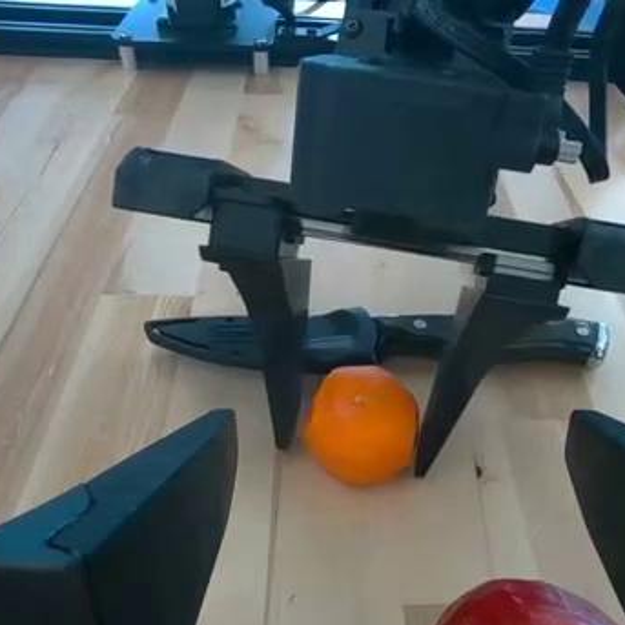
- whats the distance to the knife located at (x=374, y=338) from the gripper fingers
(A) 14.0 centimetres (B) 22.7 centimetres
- (A) 14.0 centimetres
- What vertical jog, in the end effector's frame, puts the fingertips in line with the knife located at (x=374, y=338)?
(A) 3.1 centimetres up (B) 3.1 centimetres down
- (B) 3.1 centimetres down
